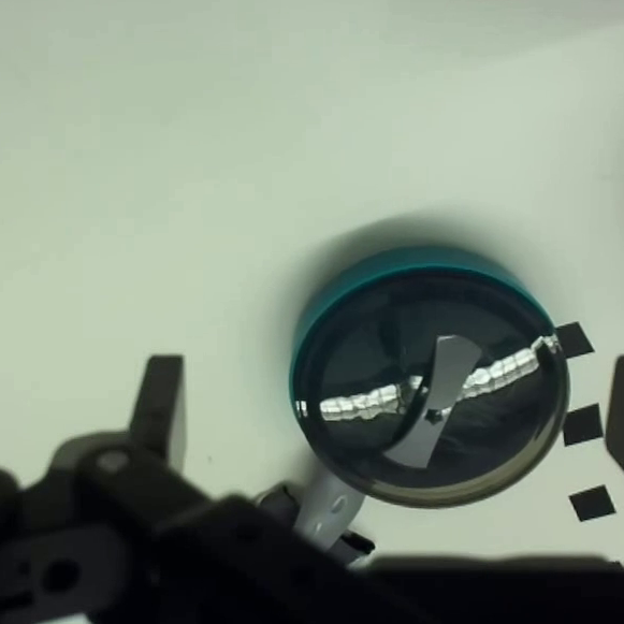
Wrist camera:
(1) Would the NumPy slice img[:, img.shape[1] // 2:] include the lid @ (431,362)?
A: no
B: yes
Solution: B
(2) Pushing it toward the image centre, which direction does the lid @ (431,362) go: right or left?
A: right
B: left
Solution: B
